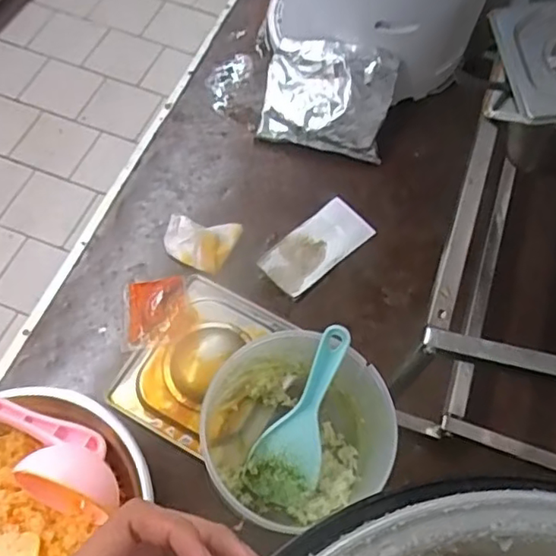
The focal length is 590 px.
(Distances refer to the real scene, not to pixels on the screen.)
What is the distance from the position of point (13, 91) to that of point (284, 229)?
1.356 m

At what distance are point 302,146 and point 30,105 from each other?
1.249m

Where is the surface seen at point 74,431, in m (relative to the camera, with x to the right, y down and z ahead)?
(-0.190, 0.144, 0.556)

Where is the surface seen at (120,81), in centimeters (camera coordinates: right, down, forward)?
(-46.6, -58.0, 175.6)

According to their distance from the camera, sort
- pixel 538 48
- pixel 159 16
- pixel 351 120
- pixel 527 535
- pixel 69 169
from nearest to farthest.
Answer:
pixel 527 535 → pixel 538 48 → pixel 351 120 → pixel 69 169 → pixel 159 16

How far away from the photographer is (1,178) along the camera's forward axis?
1601 mm

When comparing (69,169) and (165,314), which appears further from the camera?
(69,169)

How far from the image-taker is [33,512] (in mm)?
557

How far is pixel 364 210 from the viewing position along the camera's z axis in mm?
746

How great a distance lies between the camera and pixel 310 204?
74.8cm

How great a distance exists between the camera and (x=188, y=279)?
0.697 meters

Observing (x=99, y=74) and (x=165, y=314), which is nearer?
(x=165, y=314)

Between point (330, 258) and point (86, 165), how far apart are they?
44.00 inches

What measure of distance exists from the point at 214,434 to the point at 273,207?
0.288 meters

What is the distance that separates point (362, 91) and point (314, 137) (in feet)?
0.266

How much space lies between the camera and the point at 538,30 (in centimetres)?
56.9

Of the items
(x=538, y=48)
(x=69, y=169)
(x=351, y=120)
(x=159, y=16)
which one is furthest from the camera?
(x=159, y=16)

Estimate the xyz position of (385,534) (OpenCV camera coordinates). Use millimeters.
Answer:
(51, 122, 283)

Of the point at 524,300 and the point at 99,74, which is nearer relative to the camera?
the point at 524,300

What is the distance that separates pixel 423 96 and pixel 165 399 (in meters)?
0.541

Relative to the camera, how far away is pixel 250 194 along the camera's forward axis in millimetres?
757

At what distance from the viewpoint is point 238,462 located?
23.73 inches

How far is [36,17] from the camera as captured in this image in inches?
73.13
